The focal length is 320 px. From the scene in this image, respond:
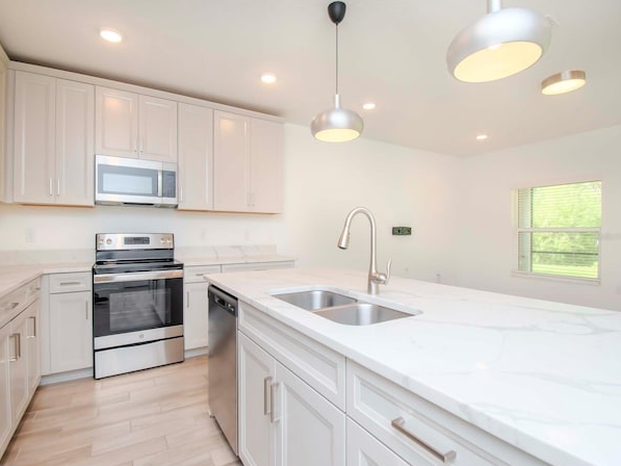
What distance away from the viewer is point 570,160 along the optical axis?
180 inches

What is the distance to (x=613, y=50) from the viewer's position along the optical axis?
96.2 inches

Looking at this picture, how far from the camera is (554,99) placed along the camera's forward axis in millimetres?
3356

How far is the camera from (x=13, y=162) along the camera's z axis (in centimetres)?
237

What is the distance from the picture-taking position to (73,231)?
2.85 metres

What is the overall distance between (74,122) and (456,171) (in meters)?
5.52

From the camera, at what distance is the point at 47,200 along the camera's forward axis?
2.50 meters

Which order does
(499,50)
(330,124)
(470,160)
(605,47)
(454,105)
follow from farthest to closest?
1. (470,160)
2. (454,105)
3. (605,47)
4. (330,124)
5. (499,50)

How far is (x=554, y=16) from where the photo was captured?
2066 millimetres

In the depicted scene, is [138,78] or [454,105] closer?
[138,78]

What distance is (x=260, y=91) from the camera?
3.06 meters

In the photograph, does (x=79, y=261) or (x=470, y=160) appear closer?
(x=79, y=261)

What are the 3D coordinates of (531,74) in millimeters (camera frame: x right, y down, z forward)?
(1836, -1322, 2765)

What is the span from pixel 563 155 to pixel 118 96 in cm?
552

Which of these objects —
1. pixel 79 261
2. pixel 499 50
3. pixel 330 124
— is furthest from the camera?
pixel 79 261

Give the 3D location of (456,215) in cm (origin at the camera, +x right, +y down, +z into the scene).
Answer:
(259, -30, 584)

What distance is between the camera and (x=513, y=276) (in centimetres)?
515

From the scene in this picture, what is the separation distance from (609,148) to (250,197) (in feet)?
15.0

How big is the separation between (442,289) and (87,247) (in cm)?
298

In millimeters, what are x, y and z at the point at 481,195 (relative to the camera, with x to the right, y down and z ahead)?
(2898, -644, 5600)

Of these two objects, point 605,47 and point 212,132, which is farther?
point 212,132

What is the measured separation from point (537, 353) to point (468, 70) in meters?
1.04

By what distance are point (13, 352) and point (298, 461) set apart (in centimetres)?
170
